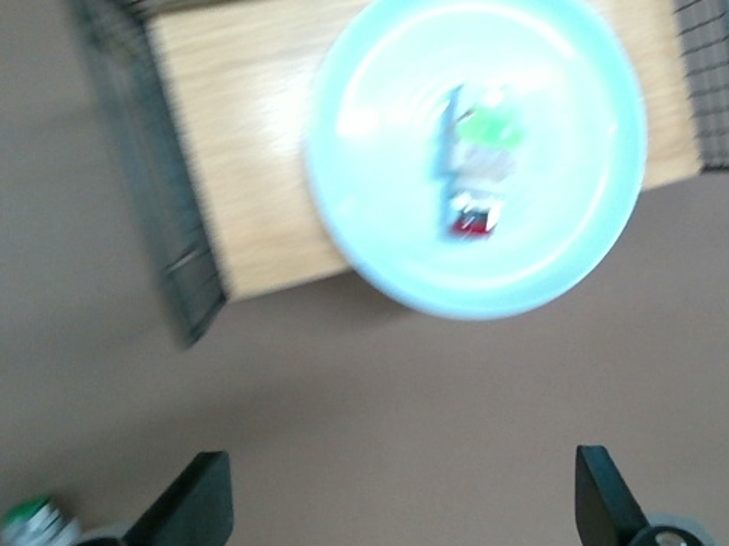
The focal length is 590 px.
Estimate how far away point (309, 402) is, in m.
0.487
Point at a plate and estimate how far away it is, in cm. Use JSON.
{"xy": [464, 23], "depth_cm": 31.2}
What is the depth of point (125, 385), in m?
0.453
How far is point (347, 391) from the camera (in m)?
0.494
